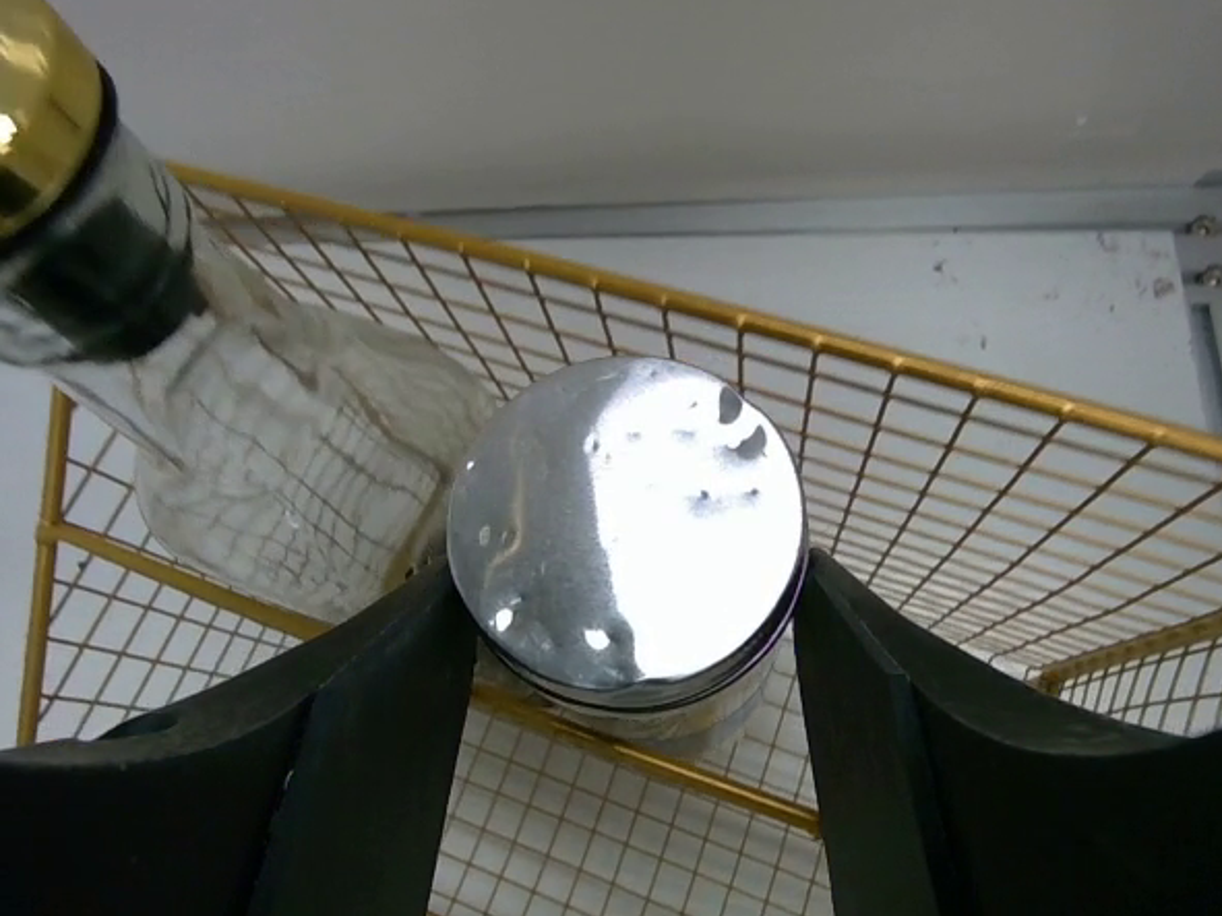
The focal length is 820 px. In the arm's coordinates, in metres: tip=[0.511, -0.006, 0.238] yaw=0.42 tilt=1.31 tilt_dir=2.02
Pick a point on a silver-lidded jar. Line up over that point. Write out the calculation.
Silver-lidded jar: pixel (625, 526)
Spot straight below the gripper: (637, 568)
Offset right in the image ~ 0.003 m
Offset up in the image ~ -0.003 m
Image right, in the arm's axes = (cos(yaw), sin(yaw)) = (cos(0.42), sin(0.42)) = (0.913, 0.408)
Image up, in the arm's axes = (-sin(yaw), cos(yaw)) = (-0.408, 0.913)
Move = offset right * image right + offset up * image up = 0.003 * (0.913, 0.408) + (-0.003) * (-0.408, 0.913) = (0.004, -0.002) m
Goal = tip + move = (0.511, -0.006) + (0.004, -0.002) = (0.515, -0.008) m
Length of the move = sqrt(0.004**2 + (-0.002)**2) = 0.004 m
Lined up before moving (within 0.02 m)? 0.004 < 0.02, so yes
